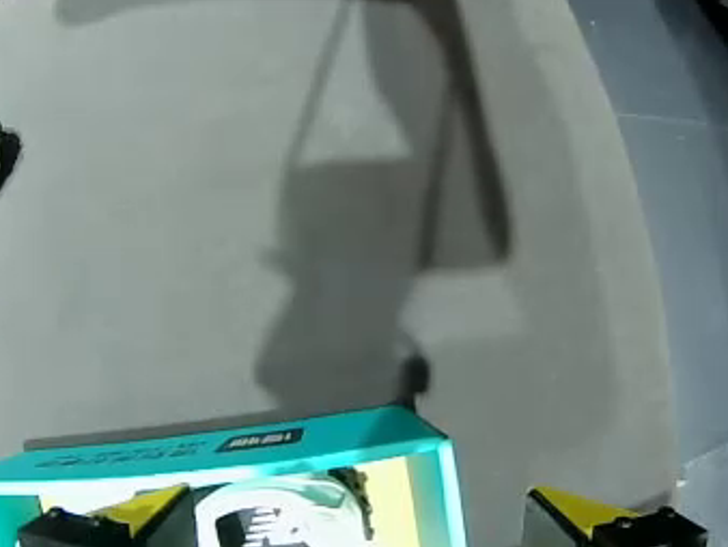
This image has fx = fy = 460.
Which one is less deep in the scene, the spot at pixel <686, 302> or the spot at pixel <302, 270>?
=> the spot at pixel <302, 270>
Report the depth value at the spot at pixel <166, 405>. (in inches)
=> about 13.7 inches
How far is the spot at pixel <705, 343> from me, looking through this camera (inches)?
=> about 47.9 inches
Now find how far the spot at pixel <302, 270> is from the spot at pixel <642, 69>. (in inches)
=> about 65.7 inches
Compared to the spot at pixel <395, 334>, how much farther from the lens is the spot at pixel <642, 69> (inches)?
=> about 39.2 inches
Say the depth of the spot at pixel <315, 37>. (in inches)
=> about 16.2 inches
